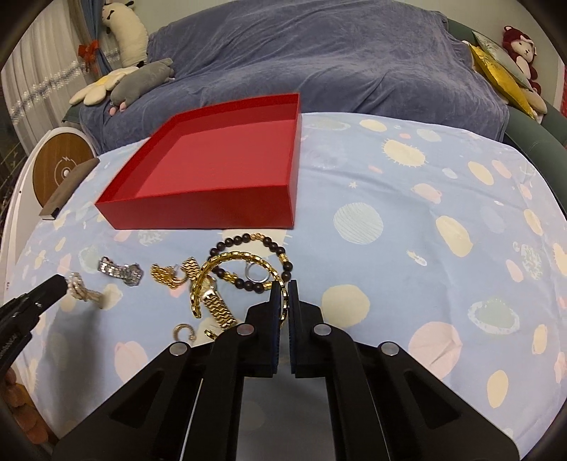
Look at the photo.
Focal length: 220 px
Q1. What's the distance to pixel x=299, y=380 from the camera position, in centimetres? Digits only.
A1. 11.5

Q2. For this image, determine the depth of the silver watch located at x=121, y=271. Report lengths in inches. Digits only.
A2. 7.0

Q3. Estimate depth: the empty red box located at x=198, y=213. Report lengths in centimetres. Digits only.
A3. 18.7

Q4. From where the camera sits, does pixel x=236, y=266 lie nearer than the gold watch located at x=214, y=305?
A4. Nope.

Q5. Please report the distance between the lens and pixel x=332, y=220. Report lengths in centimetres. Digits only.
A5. 19.6

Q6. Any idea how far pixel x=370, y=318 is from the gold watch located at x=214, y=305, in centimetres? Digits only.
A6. 11.4

